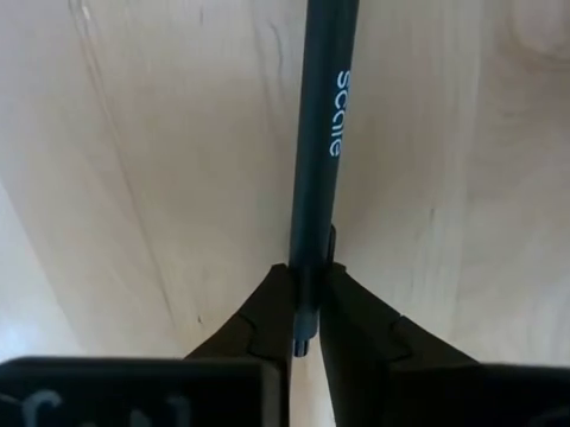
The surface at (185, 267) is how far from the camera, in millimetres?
I'd say 129 millimetres.
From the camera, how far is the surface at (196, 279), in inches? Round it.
The depth is 5 inches.
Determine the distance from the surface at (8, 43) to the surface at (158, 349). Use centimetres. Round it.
approx 12 centimetres
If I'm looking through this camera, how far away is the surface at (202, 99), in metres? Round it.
The camera is 0.10 metres from the surface at (202, 99).
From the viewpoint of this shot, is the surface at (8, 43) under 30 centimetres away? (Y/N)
Y
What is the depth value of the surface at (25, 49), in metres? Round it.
Roughly 0.10 metres.
